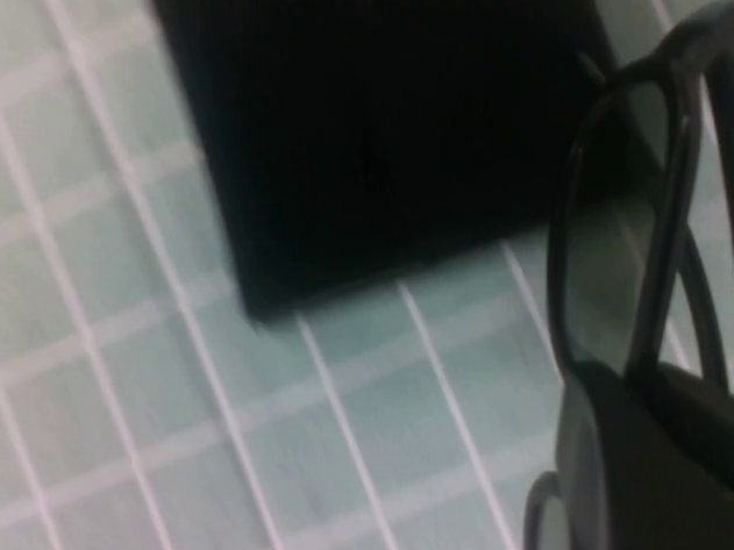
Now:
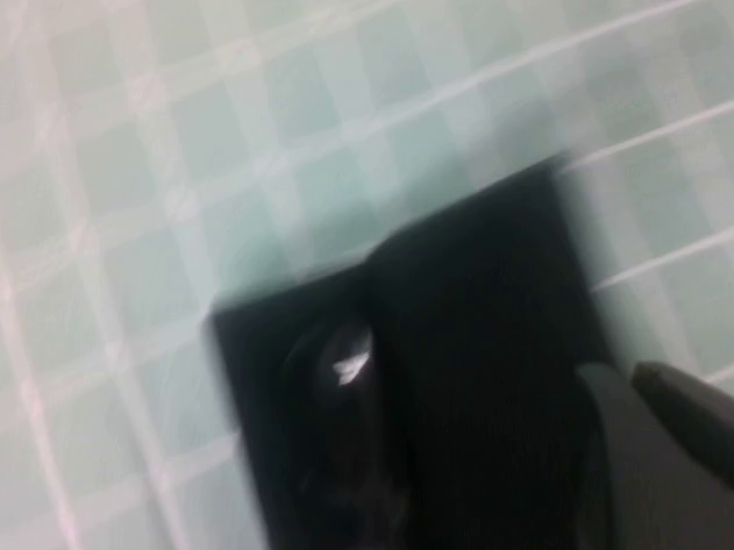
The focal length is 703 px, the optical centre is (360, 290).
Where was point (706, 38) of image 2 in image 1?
out of view
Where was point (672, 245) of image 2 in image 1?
out of view
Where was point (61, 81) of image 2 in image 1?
out of view
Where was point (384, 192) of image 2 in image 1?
out of view
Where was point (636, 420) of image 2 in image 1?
on the gripper
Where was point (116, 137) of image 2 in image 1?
out of view
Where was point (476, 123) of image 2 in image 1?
out of view
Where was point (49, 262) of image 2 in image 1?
out of view
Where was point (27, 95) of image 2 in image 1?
out of view
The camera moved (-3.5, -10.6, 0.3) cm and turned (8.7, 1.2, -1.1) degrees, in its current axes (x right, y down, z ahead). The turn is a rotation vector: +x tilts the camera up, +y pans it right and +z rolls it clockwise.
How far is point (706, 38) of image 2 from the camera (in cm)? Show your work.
Same point in image 1: out of view, so can't triangulate
Depth by eye: about 29.0 cm
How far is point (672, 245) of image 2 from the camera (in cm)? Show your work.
Same point in image 1: out of view, so can't triangulate
Depth by eye: about 27.9 cm
